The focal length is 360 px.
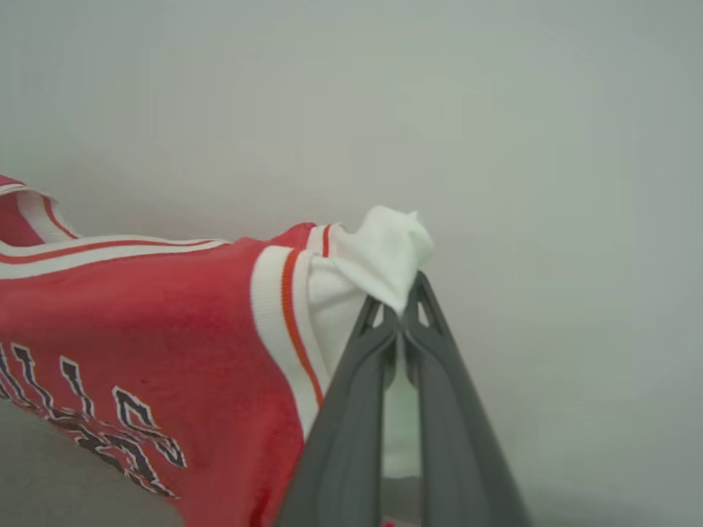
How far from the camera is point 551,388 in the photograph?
303mm

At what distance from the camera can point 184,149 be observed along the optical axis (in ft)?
0.934

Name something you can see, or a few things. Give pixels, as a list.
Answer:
- garment (149, 323)

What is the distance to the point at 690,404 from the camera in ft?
0.896

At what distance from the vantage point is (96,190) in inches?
12.87

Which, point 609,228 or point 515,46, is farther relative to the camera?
point 609,228

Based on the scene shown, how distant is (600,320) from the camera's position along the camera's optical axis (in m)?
0.259

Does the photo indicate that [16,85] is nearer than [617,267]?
No

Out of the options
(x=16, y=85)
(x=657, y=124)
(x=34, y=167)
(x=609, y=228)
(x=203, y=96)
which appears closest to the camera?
(x=657, y=124)

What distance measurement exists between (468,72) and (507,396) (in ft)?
0.911

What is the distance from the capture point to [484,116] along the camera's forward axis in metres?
0.215

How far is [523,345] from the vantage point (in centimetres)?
28.8

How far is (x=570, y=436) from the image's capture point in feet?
1.074

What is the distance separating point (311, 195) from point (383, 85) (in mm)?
94

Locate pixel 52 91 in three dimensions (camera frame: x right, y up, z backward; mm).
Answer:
(-230, 133, -291)

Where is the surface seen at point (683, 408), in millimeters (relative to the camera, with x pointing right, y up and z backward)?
(294, -130, -276)

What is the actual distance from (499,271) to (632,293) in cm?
10.0

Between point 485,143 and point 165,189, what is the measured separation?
25.3 cm
